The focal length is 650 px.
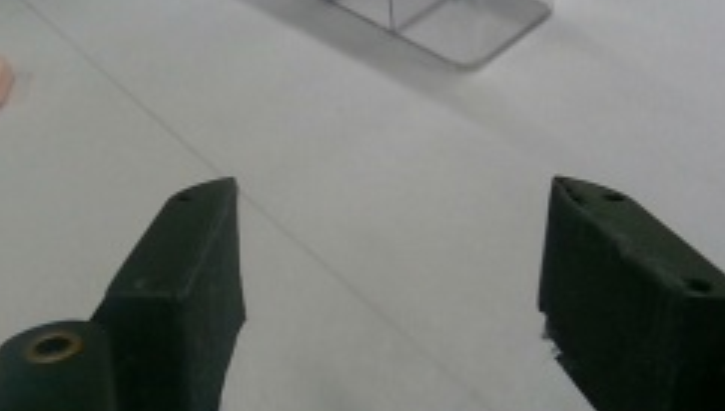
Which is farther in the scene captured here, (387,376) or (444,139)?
(444,139)

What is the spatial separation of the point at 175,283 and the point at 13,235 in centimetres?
19.0

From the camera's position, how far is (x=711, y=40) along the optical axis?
261 mm

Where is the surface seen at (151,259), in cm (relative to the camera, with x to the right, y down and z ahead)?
(-2.5, 0.6, 7.7)

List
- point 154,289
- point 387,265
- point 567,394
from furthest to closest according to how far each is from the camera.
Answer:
point 387,265, point 567,394, point 154,289

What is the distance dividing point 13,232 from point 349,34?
159 mm

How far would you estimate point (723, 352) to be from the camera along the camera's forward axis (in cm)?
7.3

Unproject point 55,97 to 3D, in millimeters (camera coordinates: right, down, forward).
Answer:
(-136, -48, 281)

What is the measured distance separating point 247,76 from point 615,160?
15.1 centimetres

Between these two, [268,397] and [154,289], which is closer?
[154,289]

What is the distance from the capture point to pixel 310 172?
23.6 centimetres

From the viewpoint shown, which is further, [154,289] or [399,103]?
[399,103]

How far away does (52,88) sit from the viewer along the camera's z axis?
0.286 metres

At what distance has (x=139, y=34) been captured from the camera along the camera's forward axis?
0.306m

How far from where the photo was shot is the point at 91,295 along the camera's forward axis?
20.9cm

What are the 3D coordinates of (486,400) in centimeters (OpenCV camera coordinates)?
(3.3, 5.1, 17.5)

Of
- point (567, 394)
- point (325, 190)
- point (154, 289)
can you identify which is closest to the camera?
point (154, 289)

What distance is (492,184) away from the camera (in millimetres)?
223

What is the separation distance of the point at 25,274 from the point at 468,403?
5.99 inches

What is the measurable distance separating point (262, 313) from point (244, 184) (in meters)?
0.055

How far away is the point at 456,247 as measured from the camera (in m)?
0.208

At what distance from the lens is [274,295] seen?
0.665 feet

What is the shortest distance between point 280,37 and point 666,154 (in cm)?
16.7
